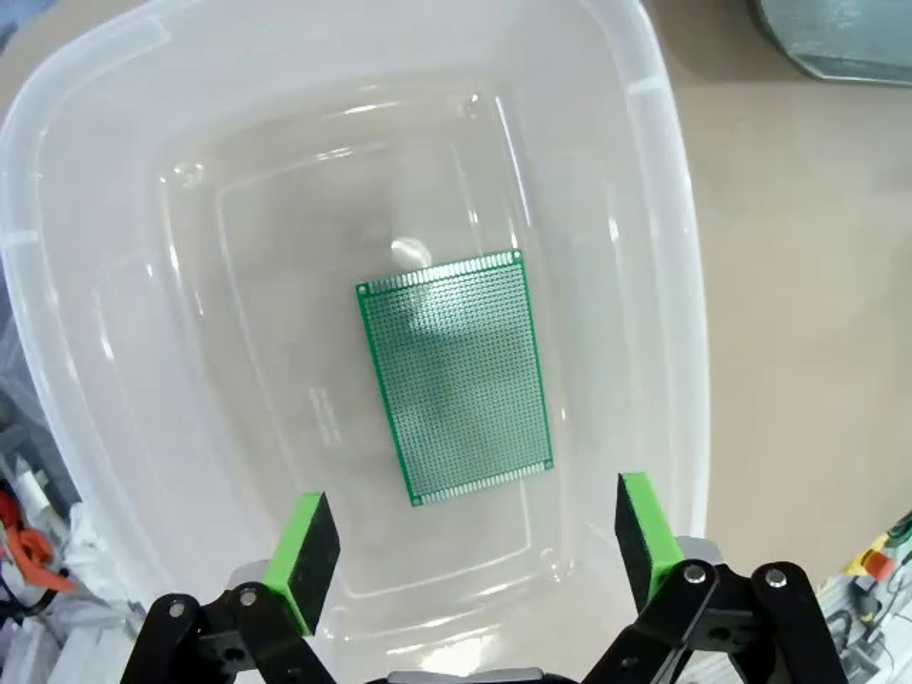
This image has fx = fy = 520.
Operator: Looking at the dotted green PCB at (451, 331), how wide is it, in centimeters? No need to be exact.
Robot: About 8 centimeters.
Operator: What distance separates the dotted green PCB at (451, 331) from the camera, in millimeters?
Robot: About 248 millimeters.
